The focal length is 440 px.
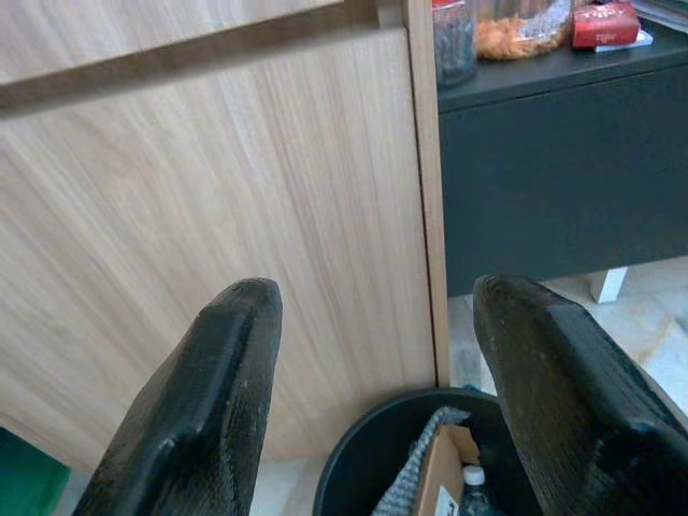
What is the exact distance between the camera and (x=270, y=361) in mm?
91

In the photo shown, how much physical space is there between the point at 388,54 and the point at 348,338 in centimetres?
30.3

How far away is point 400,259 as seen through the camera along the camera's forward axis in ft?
1.358

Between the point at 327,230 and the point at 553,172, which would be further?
the point at 553,172

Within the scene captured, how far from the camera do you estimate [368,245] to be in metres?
0.398

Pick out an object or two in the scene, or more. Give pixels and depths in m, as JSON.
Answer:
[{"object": "small bottle cap", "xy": [473, 475], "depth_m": 0.551}]

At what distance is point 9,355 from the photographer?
0.455 m

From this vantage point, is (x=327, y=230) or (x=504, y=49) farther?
(x=504, y=49)

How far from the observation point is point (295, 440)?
0.633 metres

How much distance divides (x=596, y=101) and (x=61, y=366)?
2.190 feet

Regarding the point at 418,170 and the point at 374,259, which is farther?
the point at 374,259

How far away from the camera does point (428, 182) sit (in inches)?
14.11

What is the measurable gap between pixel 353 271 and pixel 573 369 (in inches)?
14.06

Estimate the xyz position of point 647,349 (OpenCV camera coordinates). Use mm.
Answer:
(565, 180, 819)

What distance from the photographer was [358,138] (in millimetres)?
323

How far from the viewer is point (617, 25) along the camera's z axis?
503 millimetres

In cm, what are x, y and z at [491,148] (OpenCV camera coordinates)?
(17.3, -12.7, 52.5)

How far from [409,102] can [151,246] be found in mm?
243
